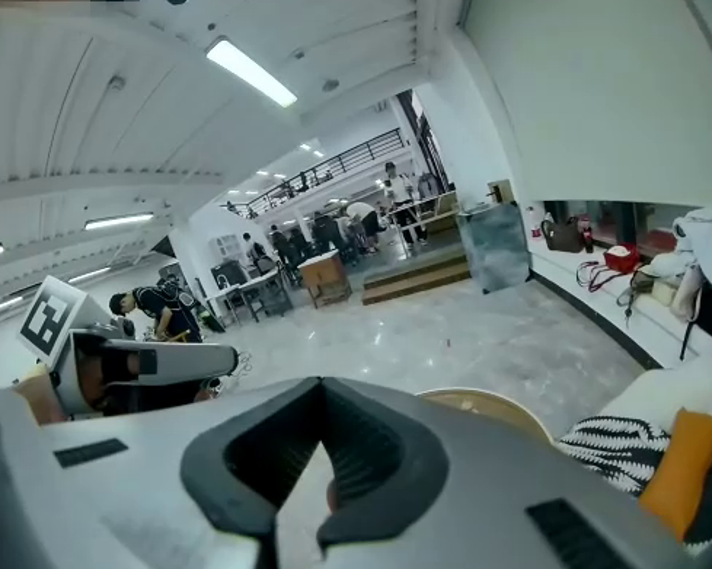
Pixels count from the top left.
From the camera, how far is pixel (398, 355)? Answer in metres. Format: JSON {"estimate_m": 1.74}
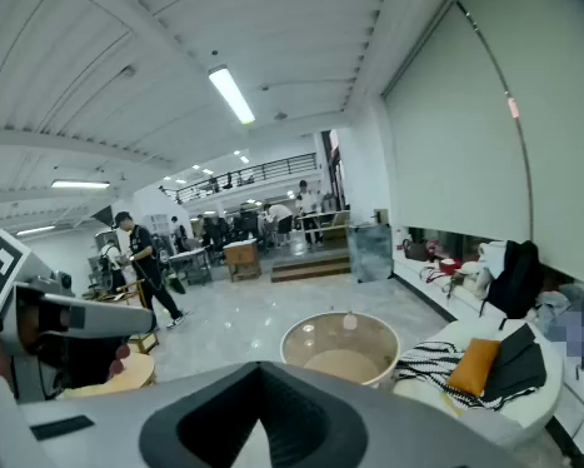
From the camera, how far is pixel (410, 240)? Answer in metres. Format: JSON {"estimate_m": 2.23}
